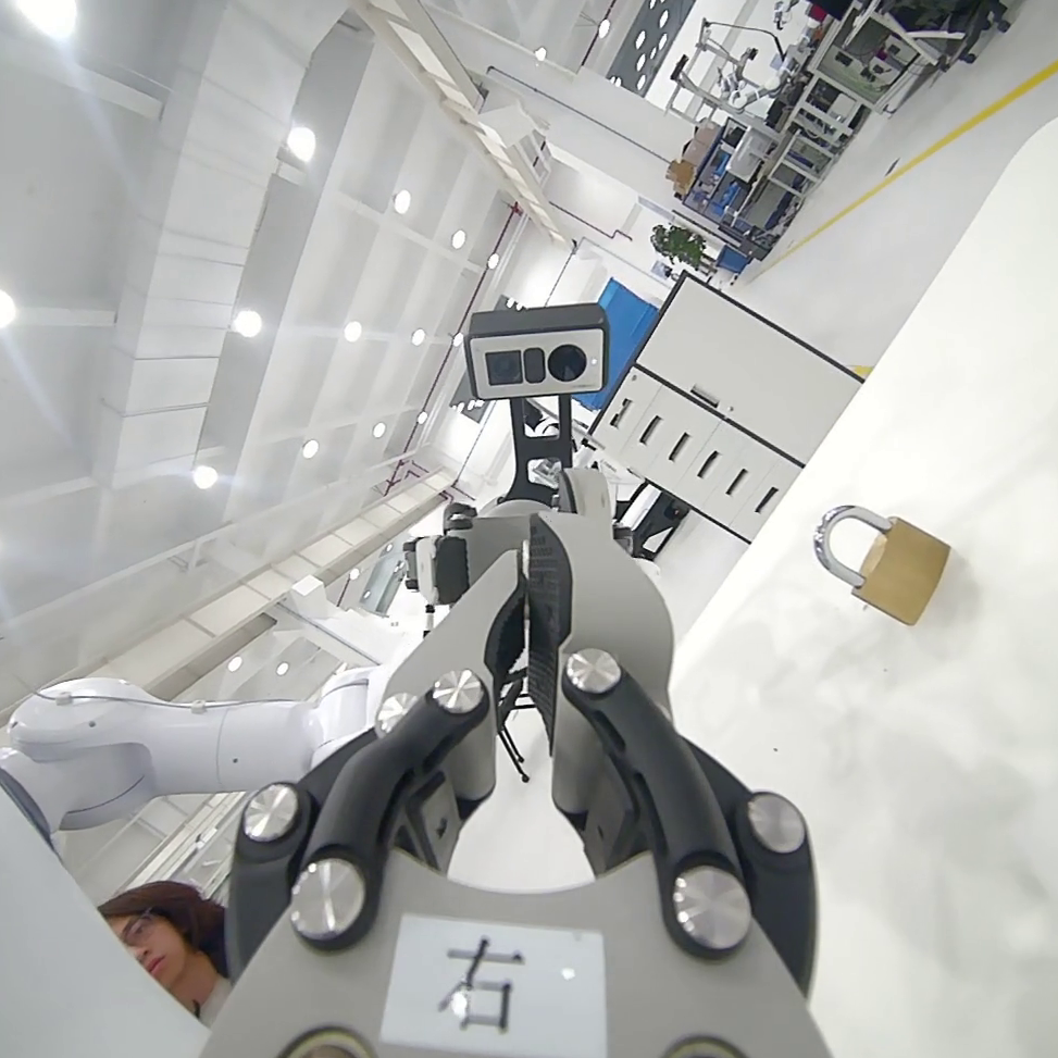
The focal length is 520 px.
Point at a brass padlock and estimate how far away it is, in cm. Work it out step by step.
Pixel: (901, 572)
Endpoints: (855, 596), (898, 518)
Apparent size = sqrt((898 - 855)**2 + (596 - 518)**2) = 89 px
Real size ~ 4.3 cm
Distance = focal length * real size / apparent size = 520 * 4.3 / 89 = 25.1 cm
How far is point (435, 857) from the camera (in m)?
0.08
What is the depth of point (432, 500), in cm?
611.5
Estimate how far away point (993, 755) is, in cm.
17.6
